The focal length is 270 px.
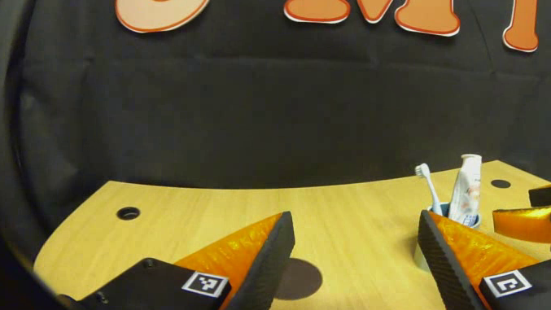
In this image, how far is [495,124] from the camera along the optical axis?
1.753ft

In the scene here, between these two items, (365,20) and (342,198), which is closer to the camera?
(365,20)

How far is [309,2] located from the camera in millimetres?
405

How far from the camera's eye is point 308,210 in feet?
1.802

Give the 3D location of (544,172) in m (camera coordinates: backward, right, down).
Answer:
(-0.573, 0.944, 0.140)

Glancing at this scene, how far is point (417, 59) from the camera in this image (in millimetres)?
454

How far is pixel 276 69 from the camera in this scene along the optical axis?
18.88 inches

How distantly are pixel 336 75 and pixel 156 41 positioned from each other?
0.393 metres

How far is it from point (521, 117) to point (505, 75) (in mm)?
189

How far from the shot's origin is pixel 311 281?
352 mm

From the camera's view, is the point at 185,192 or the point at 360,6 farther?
the point at 185,192

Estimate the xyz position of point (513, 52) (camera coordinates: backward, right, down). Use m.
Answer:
(-0.415, 0.613, -0.289)

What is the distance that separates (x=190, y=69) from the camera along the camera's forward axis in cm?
48.8

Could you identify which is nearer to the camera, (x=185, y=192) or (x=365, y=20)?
(x=365, y=20)

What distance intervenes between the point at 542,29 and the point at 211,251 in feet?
3.035

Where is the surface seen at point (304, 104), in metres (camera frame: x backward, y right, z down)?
(-0.517, 0.058, -0.116)

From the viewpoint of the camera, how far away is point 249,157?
585 millimetres

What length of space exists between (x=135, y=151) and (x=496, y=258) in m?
0.681

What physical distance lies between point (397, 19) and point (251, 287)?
1.773 feet

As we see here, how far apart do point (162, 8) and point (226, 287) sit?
55.6 centimetres

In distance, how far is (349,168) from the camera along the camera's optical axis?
603 millimetres
